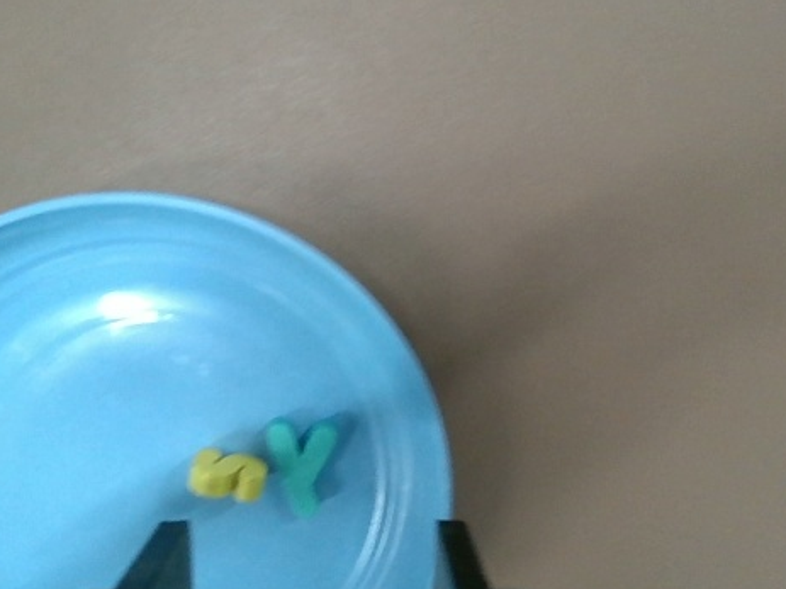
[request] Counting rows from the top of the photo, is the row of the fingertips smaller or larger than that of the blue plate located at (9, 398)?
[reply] Larger.
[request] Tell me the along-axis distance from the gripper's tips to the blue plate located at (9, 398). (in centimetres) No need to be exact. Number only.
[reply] 5
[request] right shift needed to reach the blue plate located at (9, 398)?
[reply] No.
